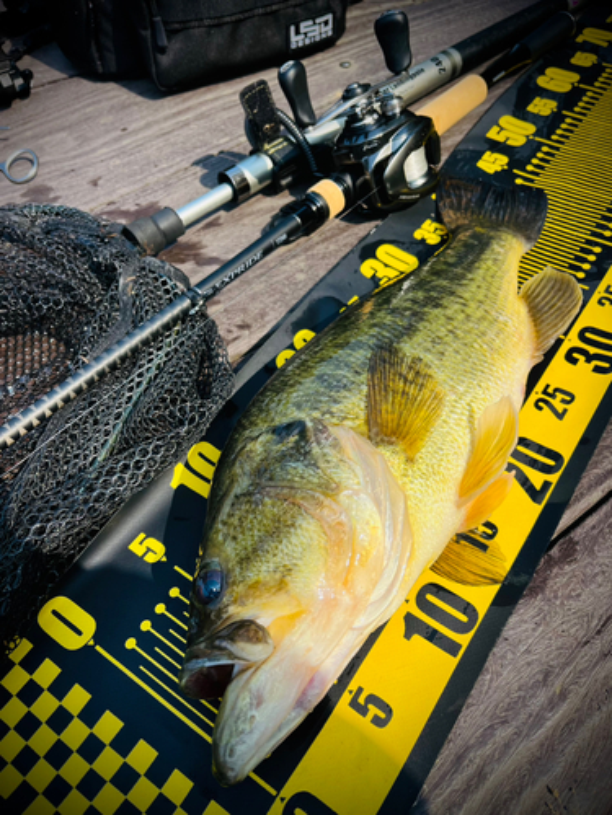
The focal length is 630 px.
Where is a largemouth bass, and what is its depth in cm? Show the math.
Position in the image: (366, 473)
Opposite edges: (214, 766), (537, 194)
Size in the image = √((537 − 214)² + (766 − 194)²) = 657 px
Real size ≈ 36.5 cm
Distance = focal length × real size ÷ size in the image = 630 × 36.5 ÷ 657 = 35.0 cm
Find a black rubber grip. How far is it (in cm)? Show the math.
Position in the image: (155, 230)
Opposite edges: (128, 238), (183, 224)
Size in the image = √((183 − 128)² + (238 − 224)²) = 57 px
Real size ≈ 4.5 cm
Distance = focal length × real size ÷ size in the image = 630 × 4.5 ÷ 57 = 49.7 cm
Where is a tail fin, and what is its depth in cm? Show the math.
Position in the image: (492, 206)
Opposite edges: (436, 196), (545, 215)
Size in the image = √((545 − 436)² + (215 − 196)²) = 111 px
Real size ≈ 8.8 cm
Distance = focal length × real size ÷ size in the image = 630 × 8.8 ÷ 111 = 49.9 cm
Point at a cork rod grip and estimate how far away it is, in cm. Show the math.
Position in the image: (456, 103)
Opposite edges: (433, 119), (485, 82)
Size in the image = √((485 − 433)² + (119 − 82)²) = 64 px
Real size ≈ 6.1 cm
Distance = focal length × real size ÷ size in the image = 630 × 6.1 ÷ 64 = 60.0 cm
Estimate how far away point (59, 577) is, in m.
0.378
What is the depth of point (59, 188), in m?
0.596
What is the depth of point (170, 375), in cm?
40.9
